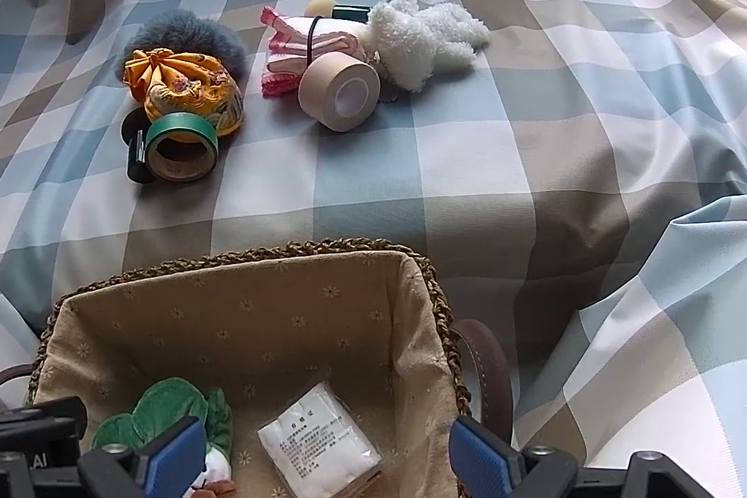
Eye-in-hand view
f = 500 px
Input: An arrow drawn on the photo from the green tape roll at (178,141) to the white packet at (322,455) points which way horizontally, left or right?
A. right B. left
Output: A
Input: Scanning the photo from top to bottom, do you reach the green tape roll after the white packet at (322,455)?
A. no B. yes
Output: A
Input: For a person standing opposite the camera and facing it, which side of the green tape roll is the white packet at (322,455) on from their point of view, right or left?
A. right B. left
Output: B
